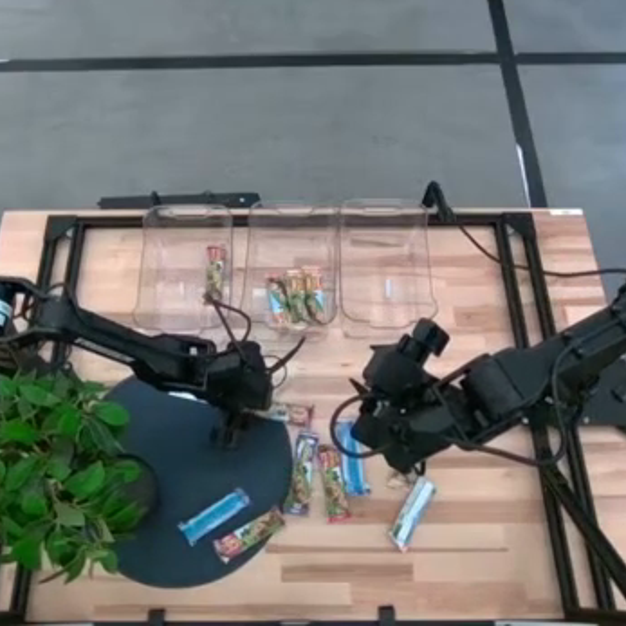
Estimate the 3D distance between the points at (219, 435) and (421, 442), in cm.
40.8
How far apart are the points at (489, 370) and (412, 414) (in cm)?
9.6
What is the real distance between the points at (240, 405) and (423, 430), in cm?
37.2
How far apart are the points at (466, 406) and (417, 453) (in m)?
0.09
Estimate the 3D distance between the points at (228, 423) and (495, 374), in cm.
47.1
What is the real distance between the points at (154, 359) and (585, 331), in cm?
53.2
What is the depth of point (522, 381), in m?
0.60
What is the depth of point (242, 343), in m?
0.98
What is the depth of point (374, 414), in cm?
76.1
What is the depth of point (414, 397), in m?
0.71
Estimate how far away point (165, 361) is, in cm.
79.9
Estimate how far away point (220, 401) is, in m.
0.91
